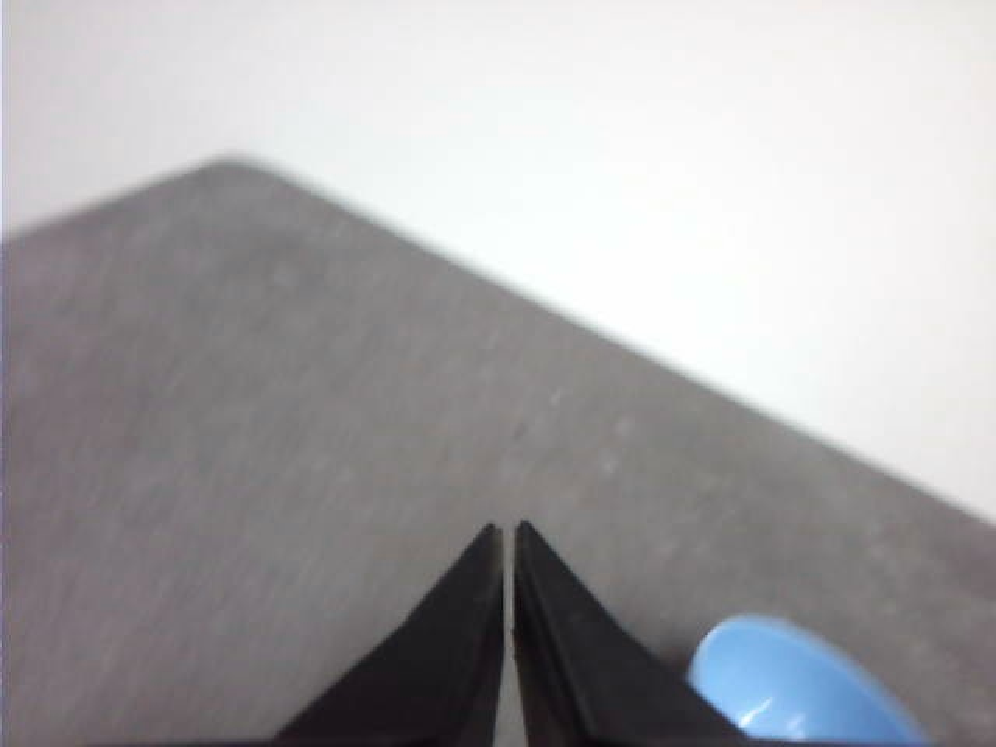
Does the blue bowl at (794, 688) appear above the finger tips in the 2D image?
No.

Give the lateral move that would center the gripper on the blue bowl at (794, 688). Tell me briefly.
About 142 mm to the right, I think.

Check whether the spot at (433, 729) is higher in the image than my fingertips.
No.

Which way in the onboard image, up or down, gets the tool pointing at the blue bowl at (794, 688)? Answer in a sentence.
Nudge it down.

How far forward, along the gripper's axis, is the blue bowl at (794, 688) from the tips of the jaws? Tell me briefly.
173 mm more.

